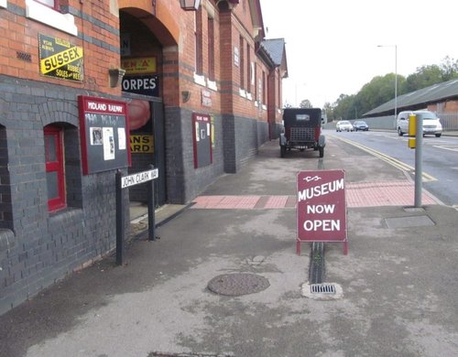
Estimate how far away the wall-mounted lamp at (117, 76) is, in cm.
695.7
